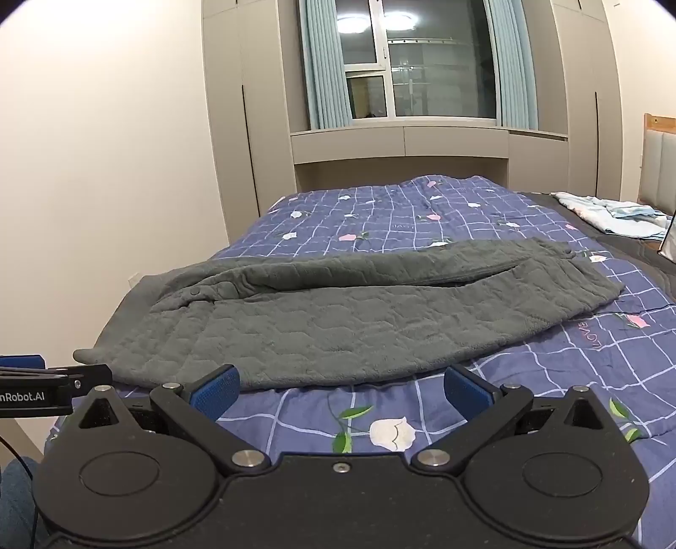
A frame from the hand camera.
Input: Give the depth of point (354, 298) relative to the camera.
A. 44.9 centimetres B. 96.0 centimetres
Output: A
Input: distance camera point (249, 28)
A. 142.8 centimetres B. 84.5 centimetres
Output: A
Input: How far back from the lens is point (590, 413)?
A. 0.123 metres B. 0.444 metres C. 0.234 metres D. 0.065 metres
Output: D
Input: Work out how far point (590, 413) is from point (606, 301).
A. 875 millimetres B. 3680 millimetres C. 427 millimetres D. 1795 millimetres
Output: C
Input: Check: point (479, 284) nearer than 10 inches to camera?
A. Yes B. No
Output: B
